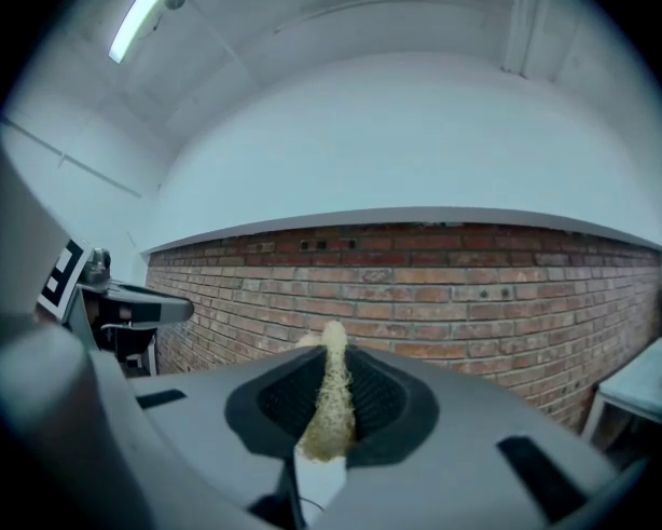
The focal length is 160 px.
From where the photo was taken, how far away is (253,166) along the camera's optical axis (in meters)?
0.668

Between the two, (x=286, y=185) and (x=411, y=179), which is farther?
(x=286, y=185)

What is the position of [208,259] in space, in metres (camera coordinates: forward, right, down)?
(0.853, -0.733, -0.031)

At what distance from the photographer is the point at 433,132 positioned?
415mm

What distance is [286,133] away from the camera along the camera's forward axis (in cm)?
65.2

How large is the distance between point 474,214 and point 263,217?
696 millimetres

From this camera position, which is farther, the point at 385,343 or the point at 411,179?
the point at 385,343

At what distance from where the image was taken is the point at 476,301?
0.399 m

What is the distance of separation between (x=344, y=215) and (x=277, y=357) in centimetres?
45.7

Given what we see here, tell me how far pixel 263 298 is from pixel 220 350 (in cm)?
39.4

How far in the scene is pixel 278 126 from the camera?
69.5 cm

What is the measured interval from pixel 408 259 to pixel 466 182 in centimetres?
29.8

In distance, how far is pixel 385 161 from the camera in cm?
45.0

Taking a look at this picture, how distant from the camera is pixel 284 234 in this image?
2.269ft

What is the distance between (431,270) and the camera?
18.48 inches

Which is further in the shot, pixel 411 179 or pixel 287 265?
pixel 287 265

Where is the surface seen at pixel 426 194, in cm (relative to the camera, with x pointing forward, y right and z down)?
(38.9, 26.3, -19.5)

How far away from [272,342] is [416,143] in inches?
35.41

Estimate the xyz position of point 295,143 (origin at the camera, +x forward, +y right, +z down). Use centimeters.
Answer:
(60.7, -15.7, -53.1)

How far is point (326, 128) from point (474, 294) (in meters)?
0.837

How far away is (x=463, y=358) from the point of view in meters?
0.374
